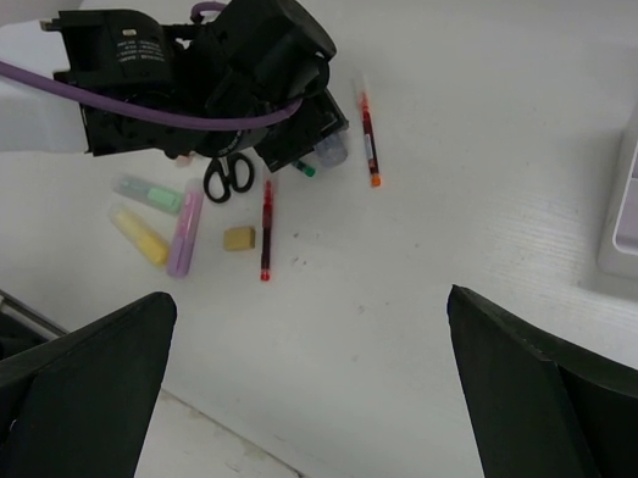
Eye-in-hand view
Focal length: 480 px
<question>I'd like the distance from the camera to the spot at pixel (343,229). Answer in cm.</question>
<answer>It's roughly 49.9 centimetres from the lens.</answer>
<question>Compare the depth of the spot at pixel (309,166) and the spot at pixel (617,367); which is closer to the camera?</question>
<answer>The spot at pixel (617,367) is closer.</answer>
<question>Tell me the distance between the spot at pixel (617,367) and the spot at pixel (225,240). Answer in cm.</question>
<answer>Roughly 47.6 centimetres.</answer>
